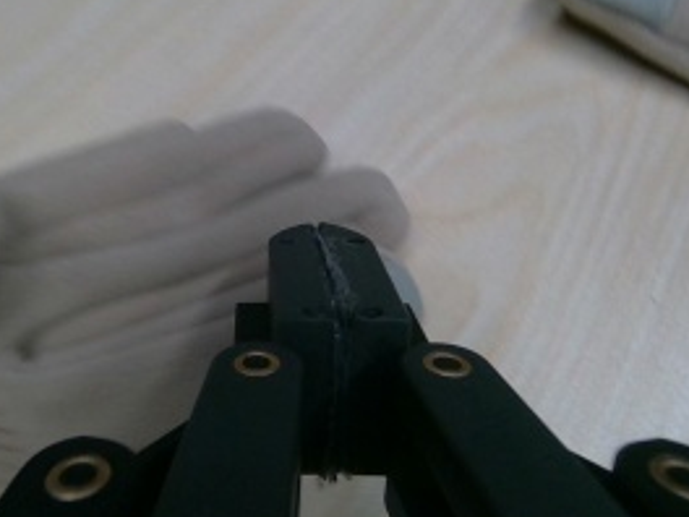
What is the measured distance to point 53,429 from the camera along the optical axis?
8.8 cm

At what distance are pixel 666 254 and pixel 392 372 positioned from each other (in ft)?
0.29

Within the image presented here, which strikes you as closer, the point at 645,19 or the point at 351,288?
the point at 351,288

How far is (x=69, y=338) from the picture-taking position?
9.6 cm

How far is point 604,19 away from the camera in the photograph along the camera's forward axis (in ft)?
0.53

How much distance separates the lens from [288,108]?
0.14 metres

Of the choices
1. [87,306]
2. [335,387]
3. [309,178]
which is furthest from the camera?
[309,178]

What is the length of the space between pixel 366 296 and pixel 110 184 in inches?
2.49

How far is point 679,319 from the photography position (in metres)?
0.13

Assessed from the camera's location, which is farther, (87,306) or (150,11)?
(150,11)

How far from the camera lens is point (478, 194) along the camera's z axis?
0.14 metres

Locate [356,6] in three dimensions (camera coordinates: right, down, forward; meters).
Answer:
(0.003, -0.072, 0.162)

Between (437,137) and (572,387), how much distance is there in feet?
0.21

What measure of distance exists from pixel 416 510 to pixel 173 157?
82 millimetres

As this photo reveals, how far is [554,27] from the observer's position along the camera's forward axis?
0.17 m

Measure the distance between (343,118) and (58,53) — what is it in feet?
0.27

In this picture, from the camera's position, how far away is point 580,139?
0.489ft

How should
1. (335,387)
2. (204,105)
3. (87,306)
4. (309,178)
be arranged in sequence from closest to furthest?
(335,387)
(87,306)
(309,178)
(204,105)

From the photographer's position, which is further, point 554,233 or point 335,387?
point 554,233

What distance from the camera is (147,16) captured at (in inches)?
6.05

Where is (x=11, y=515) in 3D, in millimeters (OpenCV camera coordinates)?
(-31, 24, 49)

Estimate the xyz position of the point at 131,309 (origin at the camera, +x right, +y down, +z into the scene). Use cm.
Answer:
(-3.9, 0.9, 10.1)

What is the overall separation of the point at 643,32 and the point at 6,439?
0.18 meters
